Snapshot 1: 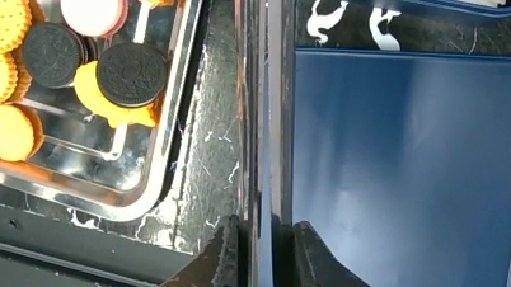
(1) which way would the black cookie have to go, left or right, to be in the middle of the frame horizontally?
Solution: Right.
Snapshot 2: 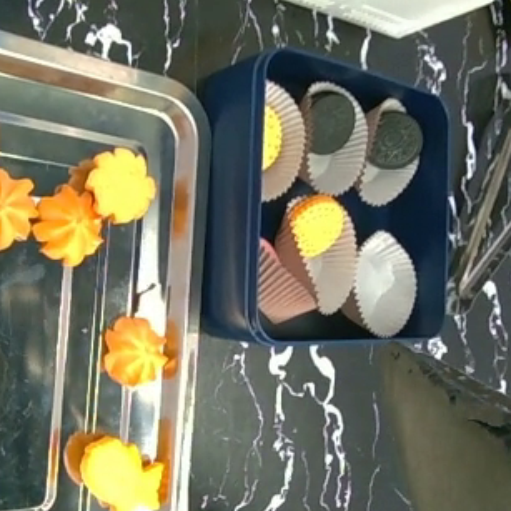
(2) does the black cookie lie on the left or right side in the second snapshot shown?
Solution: Right.
